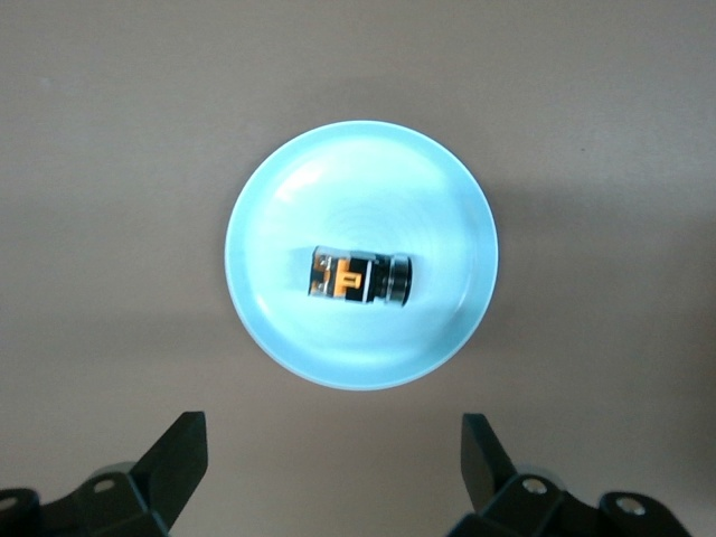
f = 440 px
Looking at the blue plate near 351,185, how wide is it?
18.6 cm

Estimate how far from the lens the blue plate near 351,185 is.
29.7 cm

